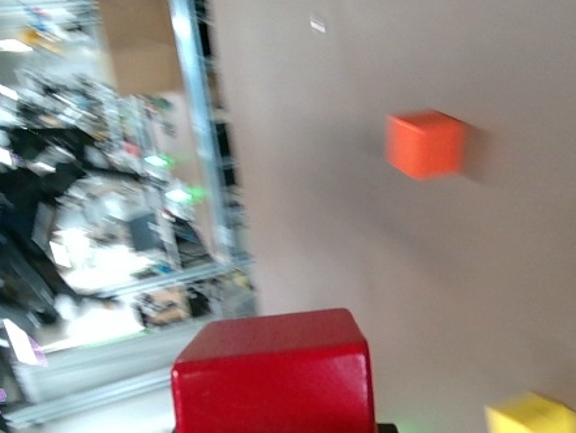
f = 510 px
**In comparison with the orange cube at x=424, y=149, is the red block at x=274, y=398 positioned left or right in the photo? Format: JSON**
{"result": "left"}

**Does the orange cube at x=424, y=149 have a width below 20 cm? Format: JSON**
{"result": true}

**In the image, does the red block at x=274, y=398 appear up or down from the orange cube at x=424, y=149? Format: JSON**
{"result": "down"}

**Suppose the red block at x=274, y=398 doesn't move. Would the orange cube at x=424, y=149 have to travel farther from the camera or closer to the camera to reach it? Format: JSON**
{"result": "closer"}

